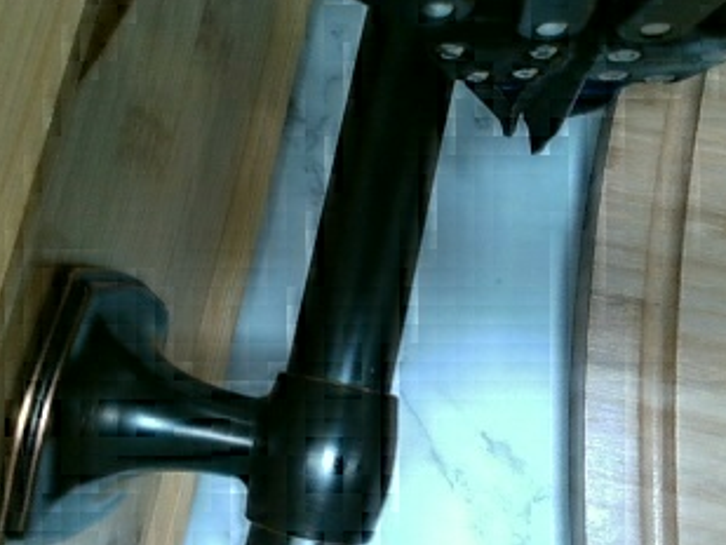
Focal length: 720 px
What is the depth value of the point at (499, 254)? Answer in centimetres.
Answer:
21.7 centimetres
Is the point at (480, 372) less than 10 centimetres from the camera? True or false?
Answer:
false
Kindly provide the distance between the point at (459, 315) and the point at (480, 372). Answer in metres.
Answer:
0.018 metres
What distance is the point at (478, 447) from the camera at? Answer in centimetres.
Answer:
20.9 centimetres
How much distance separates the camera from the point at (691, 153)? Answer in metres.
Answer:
0.206 metres
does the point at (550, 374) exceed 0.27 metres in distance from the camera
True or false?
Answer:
false
